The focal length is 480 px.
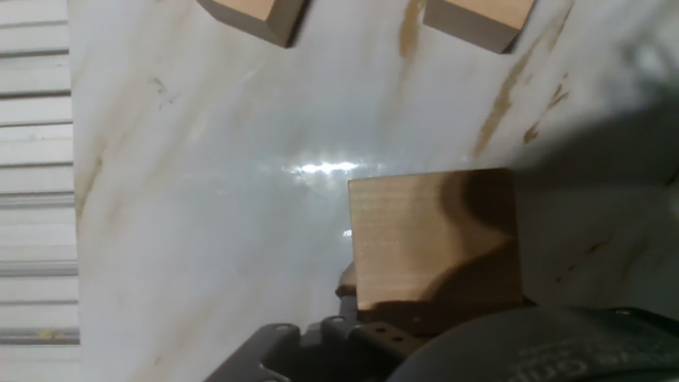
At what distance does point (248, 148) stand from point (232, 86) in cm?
4.0

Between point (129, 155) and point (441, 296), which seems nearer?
point (441, 296)

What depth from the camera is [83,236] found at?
12.35 inches

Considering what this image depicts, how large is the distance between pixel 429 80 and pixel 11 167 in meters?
0.28

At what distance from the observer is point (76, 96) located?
313 mm

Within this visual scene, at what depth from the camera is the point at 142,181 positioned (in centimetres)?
31.0

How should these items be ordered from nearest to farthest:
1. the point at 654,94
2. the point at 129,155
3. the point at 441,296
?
the point at 441,296 < the point at 654,94 < the point at 129,155

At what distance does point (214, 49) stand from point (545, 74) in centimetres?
20.4

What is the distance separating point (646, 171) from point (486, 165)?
0.300 ft

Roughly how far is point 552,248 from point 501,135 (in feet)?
0.24

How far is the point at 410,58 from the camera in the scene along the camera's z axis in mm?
294

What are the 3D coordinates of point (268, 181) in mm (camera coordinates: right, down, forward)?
(-49, -7, 303)

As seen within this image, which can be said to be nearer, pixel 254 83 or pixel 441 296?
pixel 441 296

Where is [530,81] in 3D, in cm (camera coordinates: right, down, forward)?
(11.0, -6.7, 28.8)

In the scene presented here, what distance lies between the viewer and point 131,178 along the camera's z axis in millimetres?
310

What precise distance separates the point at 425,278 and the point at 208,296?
0.17 meters

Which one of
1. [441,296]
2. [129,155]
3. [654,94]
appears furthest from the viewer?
[129,155]

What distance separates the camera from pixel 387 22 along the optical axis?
29.5 cm

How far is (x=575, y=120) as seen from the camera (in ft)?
0.94

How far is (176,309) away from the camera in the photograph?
12.14 inches

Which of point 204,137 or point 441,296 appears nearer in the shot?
point 441,296

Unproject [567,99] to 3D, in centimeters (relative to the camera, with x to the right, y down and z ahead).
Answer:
(13.1, -5.6, 28.6)

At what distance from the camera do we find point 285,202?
302 mm
